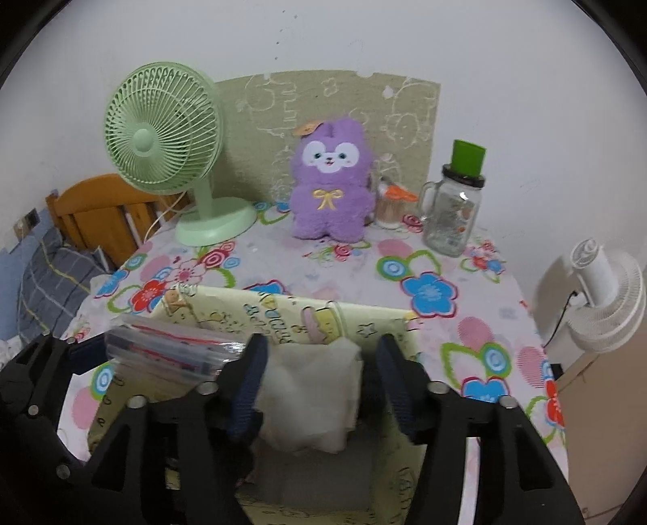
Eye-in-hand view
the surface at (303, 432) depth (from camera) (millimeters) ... 128
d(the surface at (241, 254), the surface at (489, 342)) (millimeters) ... 377
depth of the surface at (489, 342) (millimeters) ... 247
